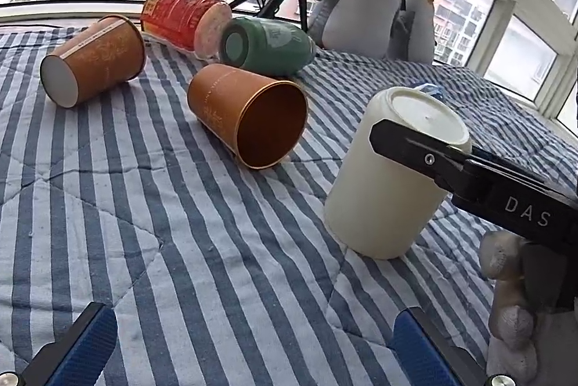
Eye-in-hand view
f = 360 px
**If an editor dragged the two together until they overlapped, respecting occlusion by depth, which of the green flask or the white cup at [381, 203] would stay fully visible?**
the white cup

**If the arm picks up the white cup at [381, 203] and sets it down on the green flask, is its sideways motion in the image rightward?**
no

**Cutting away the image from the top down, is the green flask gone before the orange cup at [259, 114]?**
yes

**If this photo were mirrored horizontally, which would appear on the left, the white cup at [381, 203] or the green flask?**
the white cup

